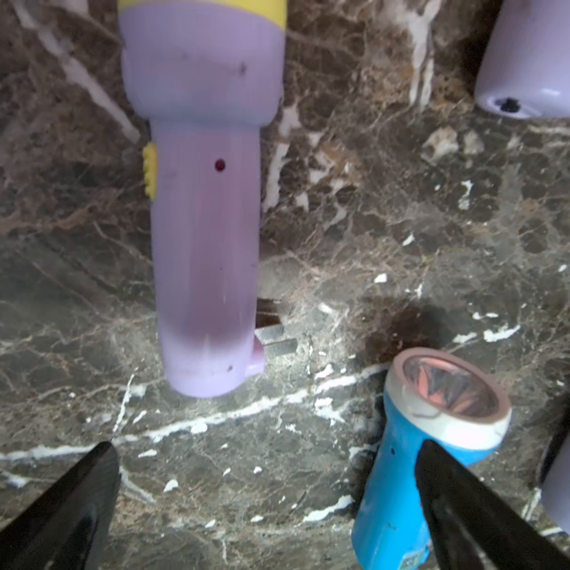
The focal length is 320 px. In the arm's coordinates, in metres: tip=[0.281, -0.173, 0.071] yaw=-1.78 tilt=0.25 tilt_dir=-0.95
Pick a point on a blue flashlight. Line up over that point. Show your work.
Blue flashlight: pixel (447, 404)
Spot straight below the gripper: (242, 354)
Offset right in the picture ≈ 0.081 m
Offset up in the picture ≈ -0.009 m
Picture right, in the arm's axes = (cos(yaw), sin(yaw)) = (cos(-1.78), sin(-1.78)) = (-0.208, -0.978)
Picture up, in the arm's axes = (-sin(yaw), cos(yaw)) = (0.978, -0.208)
Move = offset right * picture right + offset up * picture up = 0.081 * (-0.208, -0.978) + (-0.009) * (0.978, -0.208) = (-0.026, -0.077) m
Goal = tip + move = (0.281, -0.173) + (-0.026, -0.077) = (0.255, -0.250) m
Length of the move = sqrt((-0.026)^2 + (-0.077)^2) = 0.081 m
Lined up to begin with (within 0.02 m)? 0.081 >= 0.02, so no
